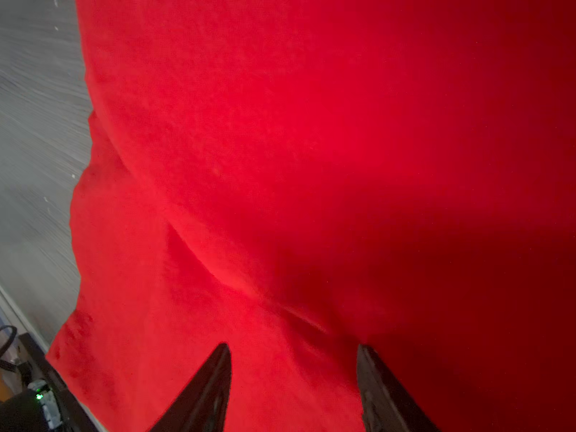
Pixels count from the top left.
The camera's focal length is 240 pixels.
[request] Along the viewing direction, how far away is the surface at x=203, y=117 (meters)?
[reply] 0.103 m, roughly.
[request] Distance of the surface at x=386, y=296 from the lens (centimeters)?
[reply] That's 8.5 cm.
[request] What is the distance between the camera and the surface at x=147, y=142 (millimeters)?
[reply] I'd say 119 mm.
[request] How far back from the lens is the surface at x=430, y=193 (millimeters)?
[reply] 74 mm or so.
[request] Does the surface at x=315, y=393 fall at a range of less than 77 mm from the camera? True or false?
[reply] false
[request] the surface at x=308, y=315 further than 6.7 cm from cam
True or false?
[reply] true
